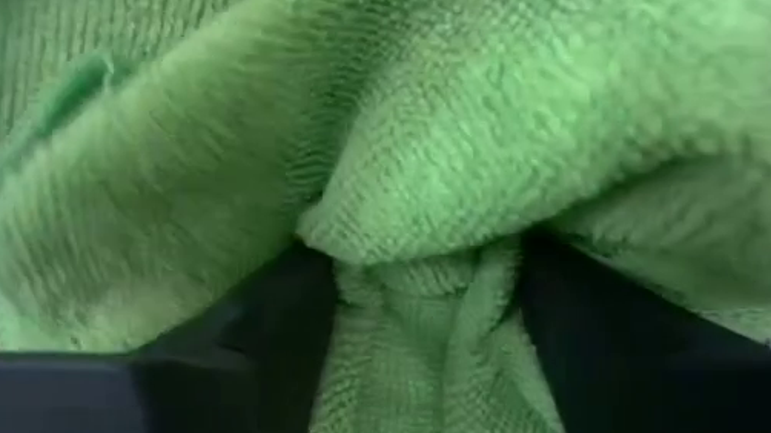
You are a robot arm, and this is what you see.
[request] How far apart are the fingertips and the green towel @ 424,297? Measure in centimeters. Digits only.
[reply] 1.9
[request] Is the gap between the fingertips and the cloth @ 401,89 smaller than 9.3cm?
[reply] yep
